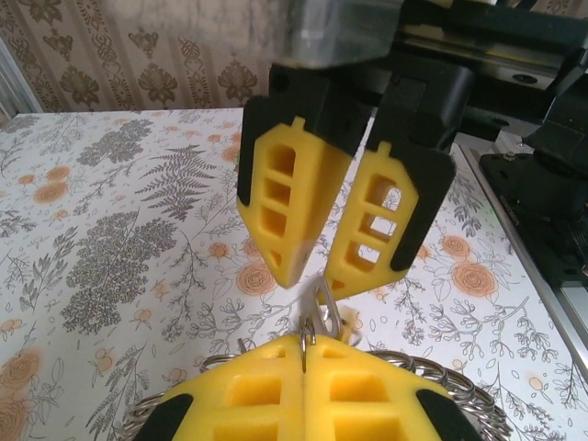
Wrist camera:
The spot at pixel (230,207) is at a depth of 16 in.
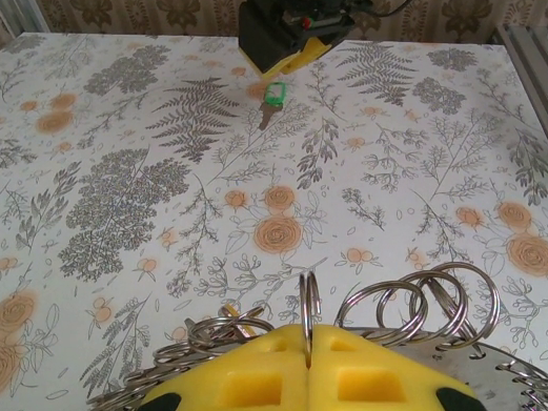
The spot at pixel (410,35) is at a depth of 23 in.
